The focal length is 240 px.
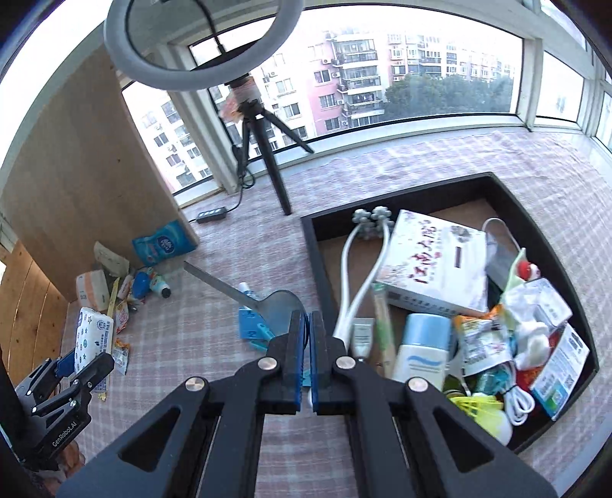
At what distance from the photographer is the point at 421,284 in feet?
0.685

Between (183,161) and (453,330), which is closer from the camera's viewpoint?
(453,330)

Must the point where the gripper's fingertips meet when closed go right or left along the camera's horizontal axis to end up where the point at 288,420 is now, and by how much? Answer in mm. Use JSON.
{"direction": "left", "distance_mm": 21}

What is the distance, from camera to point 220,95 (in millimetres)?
336

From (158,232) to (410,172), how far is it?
0.463 meters

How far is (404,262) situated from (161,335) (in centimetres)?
35.9

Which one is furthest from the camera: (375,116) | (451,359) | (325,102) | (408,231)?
(375,116)

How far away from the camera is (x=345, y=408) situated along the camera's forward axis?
6.5cm

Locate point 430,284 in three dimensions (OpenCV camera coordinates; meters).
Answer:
(0.121, 0.029, 0.206)

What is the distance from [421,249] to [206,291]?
299 millimetres

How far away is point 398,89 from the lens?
0.388 meters

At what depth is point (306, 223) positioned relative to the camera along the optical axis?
296mm

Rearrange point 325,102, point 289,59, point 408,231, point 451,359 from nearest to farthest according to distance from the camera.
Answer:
point 451,359 < point 408,231 < point 289,59 < point 325,102

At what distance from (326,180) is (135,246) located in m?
0.381

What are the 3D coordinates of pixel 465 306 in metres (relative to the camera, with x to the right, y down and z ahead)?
(0.149, 0.048, 0.182)

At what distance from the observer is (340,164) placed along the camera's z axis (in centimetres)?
42.6

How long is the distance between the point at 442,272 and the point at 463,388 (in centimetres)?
11.8

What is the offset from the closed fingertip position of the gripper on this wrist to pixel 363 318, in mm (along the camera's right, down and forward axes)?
(63, 34, 125)

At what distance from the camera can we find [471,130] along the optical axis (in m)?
0.427

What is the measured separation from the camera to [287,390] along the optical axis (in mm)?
69

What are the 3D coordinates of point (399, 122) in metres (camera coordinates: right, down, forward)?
(0.212, -0.302, 0.446)

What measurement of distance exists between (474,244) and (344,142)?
33.5cm

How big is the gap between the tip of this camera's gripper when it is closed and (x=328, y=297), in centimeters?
10.5

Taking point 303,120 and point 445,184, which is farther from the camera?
point 303,120

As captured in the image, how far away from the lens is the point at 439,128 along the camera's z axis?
0.428 metres

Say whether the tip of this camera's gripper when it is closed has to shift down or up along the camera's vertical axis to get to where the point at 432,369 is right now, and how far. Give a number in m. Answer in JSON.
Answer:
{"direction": "down", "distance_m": 0.054}

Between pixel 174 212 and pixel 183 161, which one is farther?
pixel 183 161
